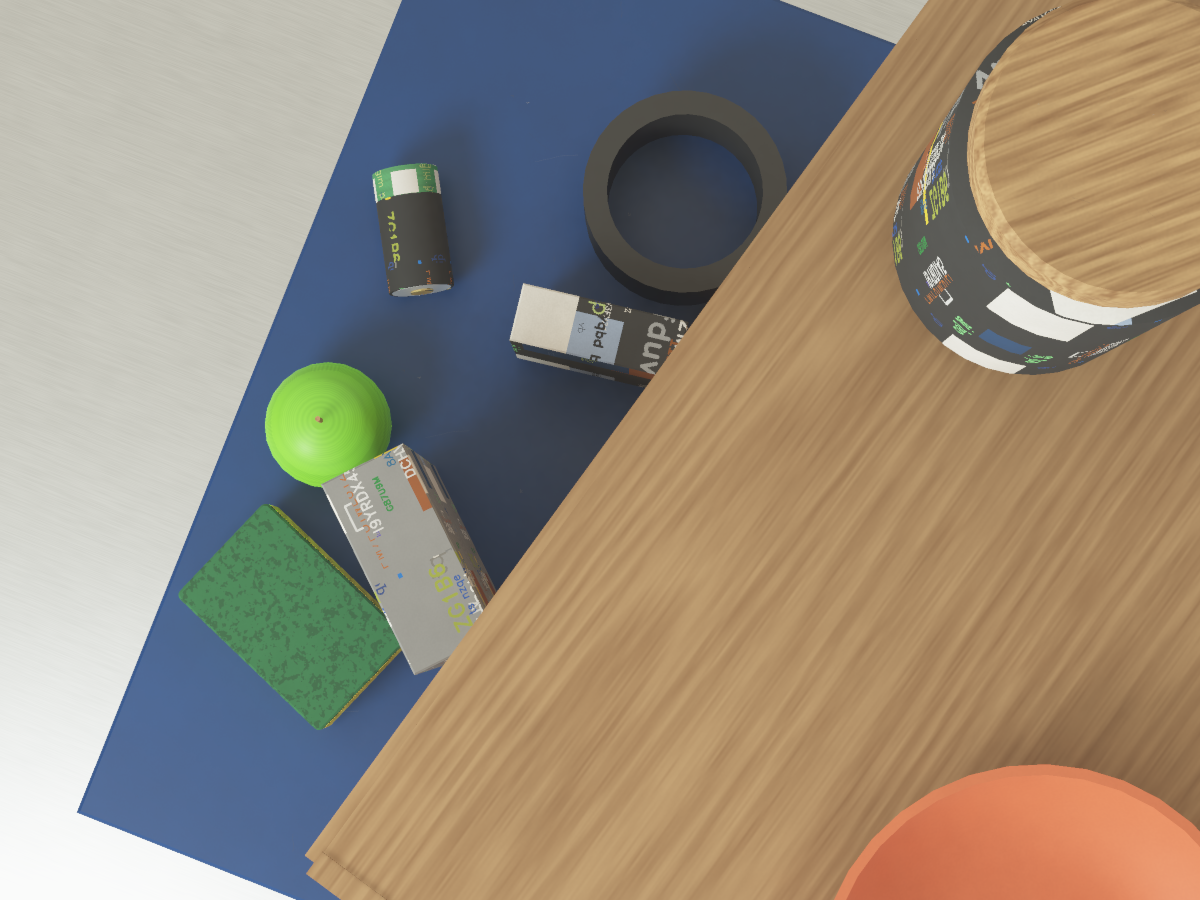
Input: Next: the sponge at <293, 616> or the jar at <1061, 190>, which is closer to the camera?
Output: jar
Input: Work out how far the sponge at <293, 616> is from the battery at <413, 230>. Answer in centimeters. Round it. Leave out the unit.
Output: 20
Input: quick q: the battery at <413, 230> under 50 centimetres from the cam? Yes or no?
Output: No
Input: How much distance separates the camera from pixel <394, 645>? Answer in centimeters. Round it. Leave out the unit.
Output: 108
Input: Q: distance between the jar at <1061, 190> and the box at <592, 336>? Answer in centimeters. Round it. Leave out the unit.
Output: 54
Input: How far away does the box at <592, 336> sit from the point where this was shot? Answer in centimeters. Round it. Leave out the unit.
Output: 105
